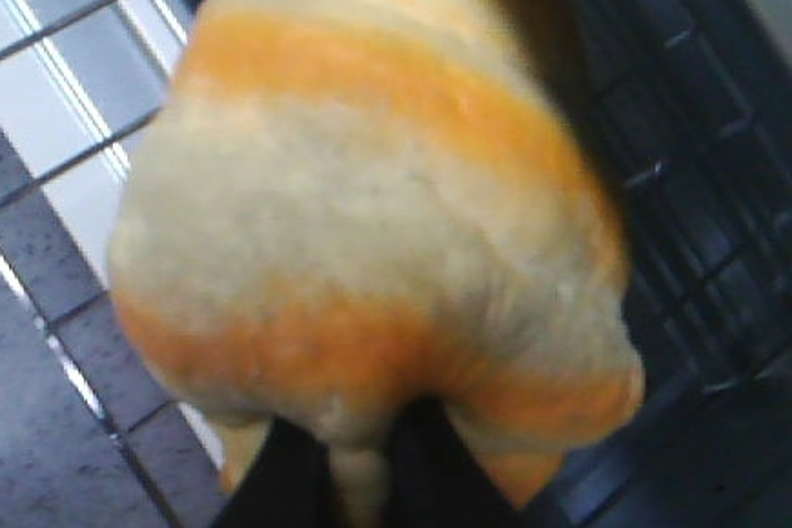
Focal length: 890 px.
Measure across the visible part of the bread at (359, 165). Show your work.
True span ≈ 6.5 cm
Edge pixels: (120, 222), (564, 118)
Span in the image = √((564 − 120)² + (222 − 118)²) = 456 px
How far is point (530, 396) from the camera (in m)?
0.12
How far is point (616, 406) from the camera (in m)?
0.13
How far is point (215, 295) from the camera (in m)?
0.11
